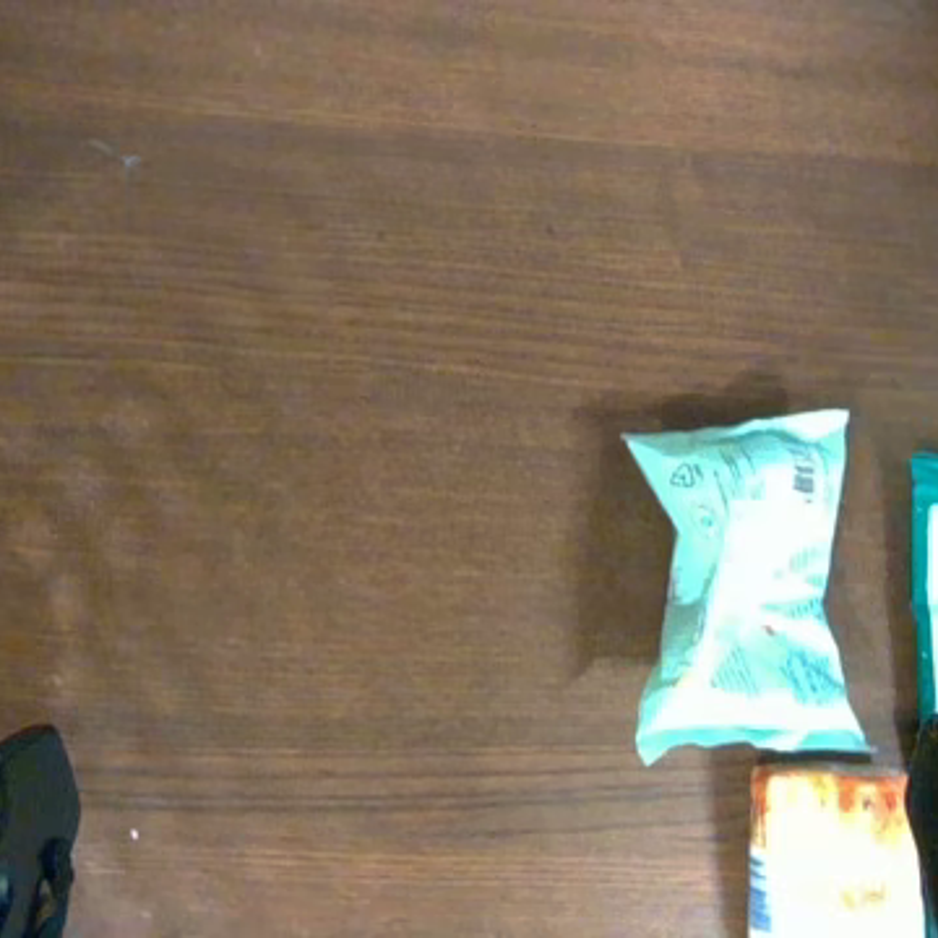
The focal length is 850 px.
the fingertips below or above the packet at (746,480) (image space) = below
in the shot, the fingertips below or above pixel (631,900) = above
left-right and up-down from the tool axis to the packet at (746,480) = right by 87 mm / down by 60 mm
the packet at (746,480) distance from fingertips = 219 mm
